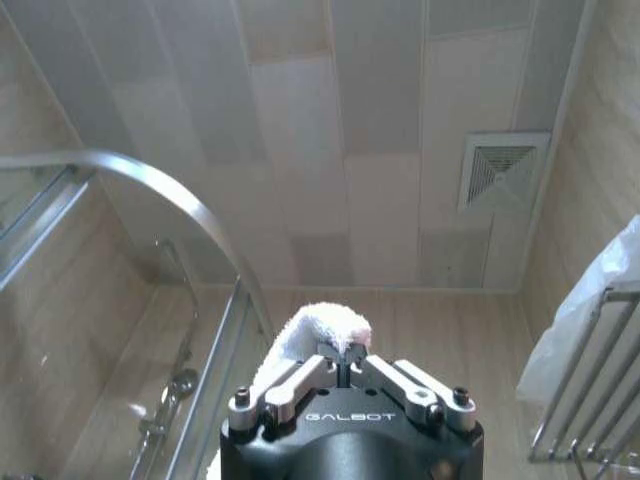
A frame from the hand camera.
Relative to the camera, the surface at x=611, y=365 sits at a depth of 0.68 meters.
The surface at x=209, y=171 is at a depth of 1.50 meters.
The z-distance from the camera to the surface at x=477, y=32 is 1.04 meters.
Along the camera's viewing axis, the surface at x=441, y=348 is 1.46 meters out.
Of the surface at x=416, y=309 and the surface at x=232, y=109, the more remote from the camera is the surface at x=416, y=309.
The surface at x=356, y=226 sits 1.51 meters from the camera.
